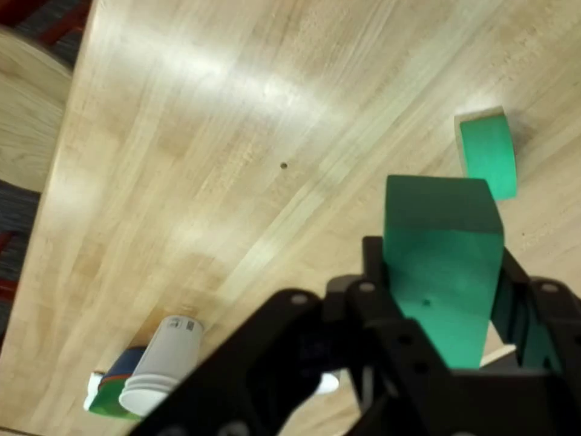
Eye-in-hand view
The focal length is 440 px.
The estimated length of the green half-round block is 7cm.
